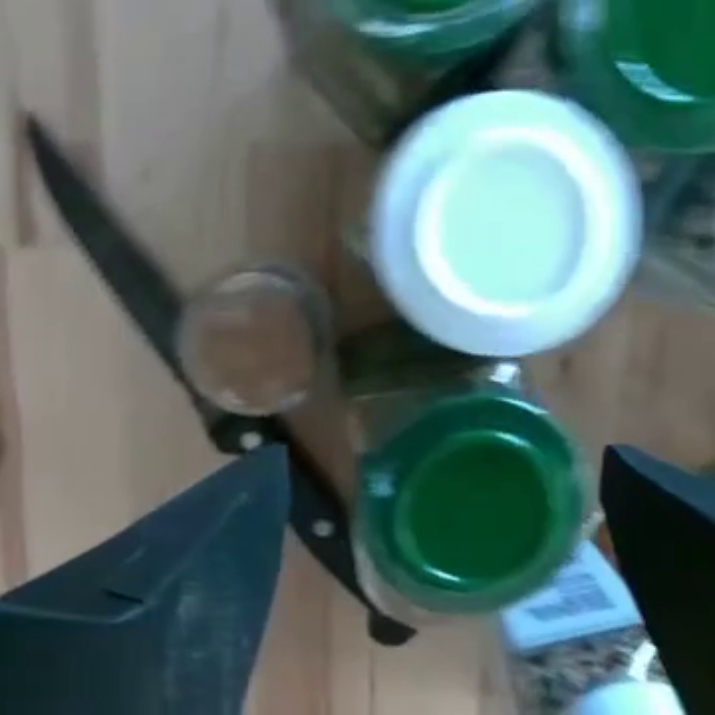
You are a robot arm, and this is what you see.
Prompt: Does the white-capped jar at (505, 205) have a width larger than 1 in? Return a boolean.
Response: true

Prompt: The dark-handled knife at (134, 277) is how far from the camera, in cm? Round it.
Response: 20 cm

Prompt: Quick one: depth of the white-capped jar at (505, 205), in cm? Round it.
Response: 11 cm

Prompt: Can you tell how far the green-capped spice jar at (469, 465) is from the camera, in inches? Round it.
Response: 5 in

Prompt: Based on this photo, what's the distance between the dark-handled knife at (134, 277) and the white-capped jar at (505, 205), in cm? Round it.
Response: 14 cm

